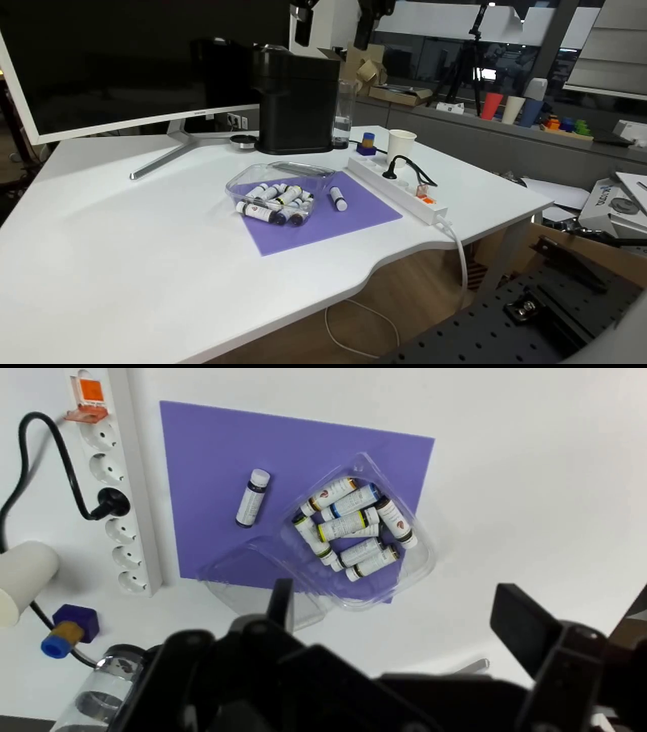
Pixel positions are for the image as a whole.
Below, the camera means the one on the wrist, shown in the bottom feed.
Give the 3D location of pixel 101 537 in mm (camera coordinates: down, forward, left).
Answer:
(-19, 495, 298)

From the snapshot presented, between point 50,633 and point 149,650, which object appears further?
point 149,650

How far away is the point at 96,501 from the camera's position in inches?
19.96

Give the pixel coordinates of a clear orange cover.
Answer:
[87,414]

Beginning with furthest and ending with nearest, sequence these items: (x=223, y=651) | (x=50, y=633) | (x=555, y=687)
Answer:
(x=50, y=633) → (x=223, y=651) → (x=555, y=687)

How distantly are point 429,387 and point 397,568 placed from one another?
0.248 m

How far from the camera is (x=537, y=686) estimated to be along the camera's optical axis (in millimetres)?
84

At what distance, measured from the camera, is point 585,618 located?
1.973ft

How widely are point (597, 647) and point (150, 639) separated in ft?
2.268

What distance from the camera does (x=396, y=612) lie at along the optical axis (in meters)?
0.605

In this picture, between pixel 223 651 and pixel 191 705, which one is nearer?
pixel 191 705

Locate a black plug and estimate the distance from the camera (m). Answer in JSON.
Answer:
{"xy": [112, 504], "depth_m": 0.458}

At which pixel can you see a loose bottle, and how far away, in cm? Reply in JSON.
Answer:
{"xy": [251, 500], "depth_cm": 47.7}

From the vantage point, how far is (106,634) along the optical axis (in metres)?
0.661

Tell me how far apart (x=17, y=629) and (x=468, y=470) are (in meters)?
0.790

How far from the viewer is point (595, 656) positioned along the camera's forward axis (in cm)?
10.4

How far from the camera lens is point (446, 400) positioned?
0.425m

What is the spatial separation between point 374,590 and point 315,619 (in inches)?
4.18

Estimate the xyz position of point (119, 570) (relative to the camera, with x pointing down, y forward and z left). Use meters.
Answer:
(0.027, 0.531, 0.293)

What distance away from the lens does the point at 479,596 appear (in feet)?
1.907
